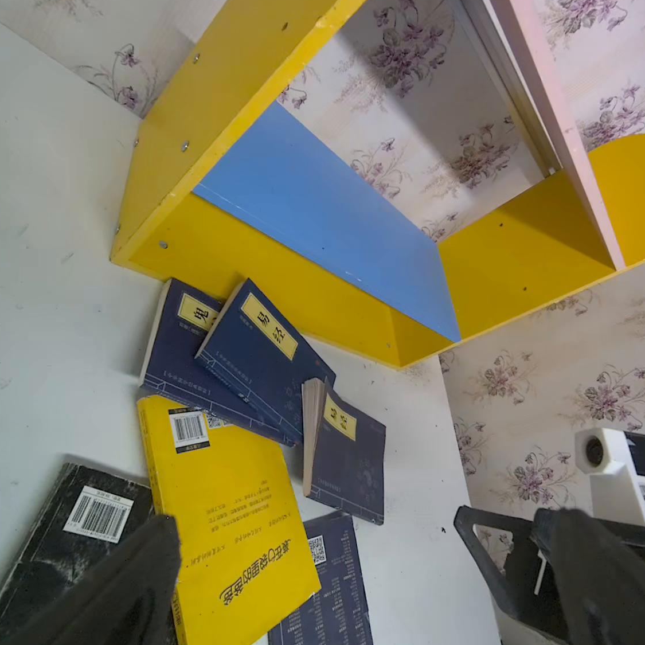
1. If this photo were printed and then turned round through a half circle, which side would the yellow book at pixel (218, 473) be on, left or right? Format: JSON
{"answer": "right"}
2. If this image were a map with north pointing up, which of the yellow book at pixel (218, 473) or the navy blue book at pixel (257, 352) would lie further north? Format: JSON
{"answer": "the navy blue book"}
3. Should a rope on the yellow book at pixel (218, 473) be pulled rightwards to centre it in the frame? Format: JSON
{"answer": "yes"}
